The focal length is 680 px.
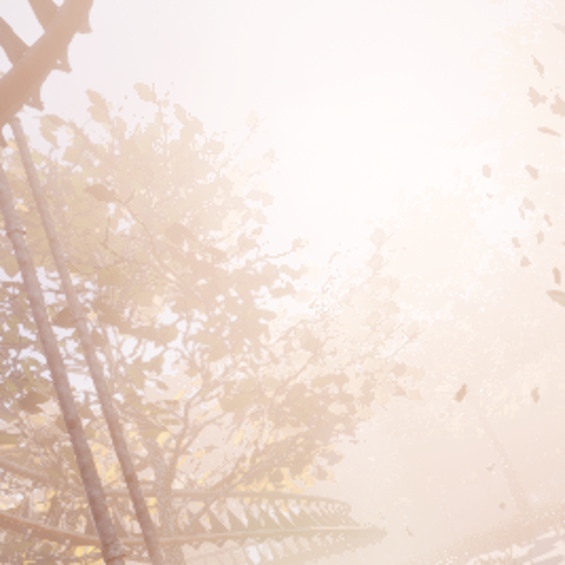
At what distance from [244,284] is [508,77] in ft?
160

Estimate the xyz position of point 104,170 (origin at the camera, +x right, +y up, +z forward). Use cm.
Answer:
(-515, 311, 2177)

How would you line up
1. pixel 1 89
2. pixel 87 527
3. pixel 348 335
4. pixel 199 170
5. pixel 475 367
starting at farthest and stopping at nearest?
pixel 475 367
pixel 199 170
pixel 348 335
pixel 87 527
pixel 1 89

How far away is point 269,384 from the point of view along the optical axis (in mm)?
20072

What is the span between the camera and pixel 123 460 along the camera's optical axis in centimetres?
894

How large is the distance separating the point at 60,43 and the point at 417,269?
1676 inches

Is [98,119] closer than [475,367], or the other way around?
[98,119]

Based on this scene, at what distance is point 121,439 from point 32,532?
363 inches

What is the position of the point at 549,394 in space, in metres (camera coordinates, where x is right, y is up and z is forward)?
(30.37, -12.88, 72.91)

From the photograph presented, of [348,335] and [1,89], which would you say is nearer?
[1,89]

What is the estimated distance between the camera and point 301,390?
18432 mm

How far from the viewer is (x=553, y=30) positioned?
57.2m

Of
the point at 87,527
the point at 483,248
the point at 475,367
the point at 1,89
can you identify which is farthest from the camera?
the point at 483,248

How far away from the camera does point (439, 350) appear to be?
4735cm

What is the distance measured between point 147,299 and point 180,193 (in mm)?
5219

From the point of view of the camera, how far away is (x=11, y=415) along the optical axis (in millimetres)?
20070

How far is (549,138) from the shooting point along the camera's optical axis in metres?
57.9

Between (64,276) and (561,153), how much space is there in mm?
57578

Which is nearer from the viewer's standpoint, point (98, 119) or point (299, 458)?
point (98, 119)

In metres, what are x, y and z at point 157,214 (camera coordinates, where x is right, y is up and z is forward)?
(-3.37, 1.70, 20.04)

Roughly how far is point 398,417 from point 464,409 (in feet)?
27.8

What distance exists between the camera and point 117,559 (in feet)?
20.6

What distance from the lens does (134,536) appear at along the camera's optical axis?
19161 mm
